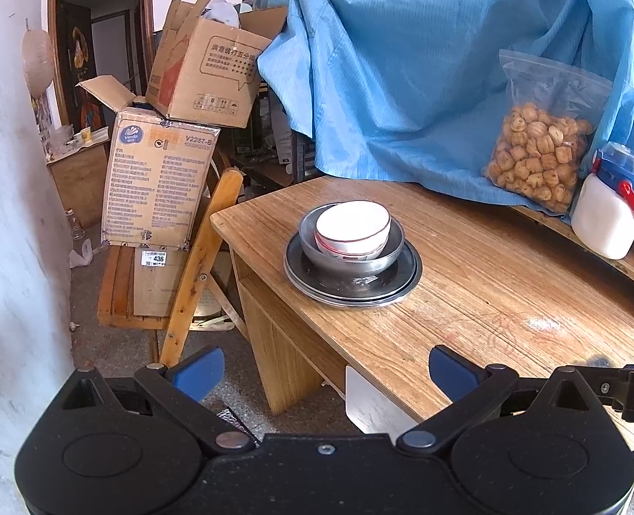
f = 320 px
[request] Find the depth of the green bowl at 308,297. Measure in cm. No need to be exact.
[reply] I don't see any green bowl in this image.
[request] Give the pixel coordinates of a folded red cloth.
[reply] This image doesn't seem to have a folded red cloth in it.
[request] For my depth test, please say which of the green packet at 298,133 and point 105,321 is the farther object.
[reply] I don't see the green packet anywhere in the frame.
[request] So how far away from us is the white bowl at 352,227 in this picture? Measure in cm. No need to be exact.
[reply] The estimated depth of the white bowl at 352,227 from the camera is 36 cm.
